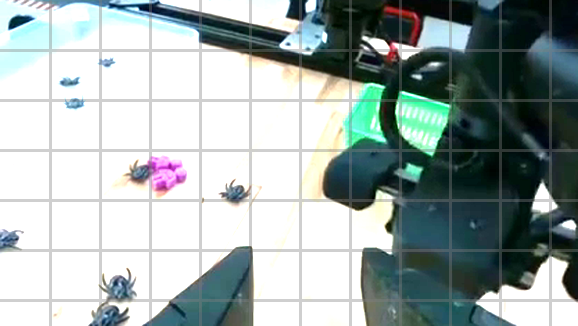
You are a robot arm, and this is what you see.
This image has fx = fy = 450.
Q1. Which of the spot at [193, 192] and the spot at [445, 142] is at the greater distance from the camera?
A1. the spot at [193, 192]

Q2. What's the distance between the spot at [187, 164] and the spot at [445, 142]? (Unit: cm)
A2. 28.3 cm

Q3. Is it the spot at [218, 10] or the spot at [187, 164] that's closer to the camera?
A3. the spot at [187, 164]

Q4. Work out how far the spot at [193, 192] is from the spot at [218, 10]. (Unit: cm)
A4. 48.1 cm

